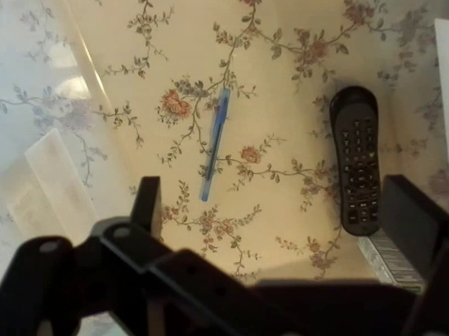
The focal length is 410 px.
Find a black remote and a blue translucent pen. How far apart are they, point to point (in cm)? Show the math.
Black remote: pixel (354, 105), depth ~ 45.2 cm
Blue translucent pen: pixel (220, 118), depth ~ 49.0 cm
Offset across the image ~ 14.6 cm
Depth offset = 49.0 - 45.2 = 3.8 cm
Total distance = sqrt(offset across the image**2 + depth offset**2) = sqrt(14.6**2 + 3.8**2) = 15.1 cm
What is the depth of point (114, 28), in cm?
45.8
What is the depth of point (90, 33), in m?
0.46
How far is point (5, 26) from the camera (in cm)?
45.1
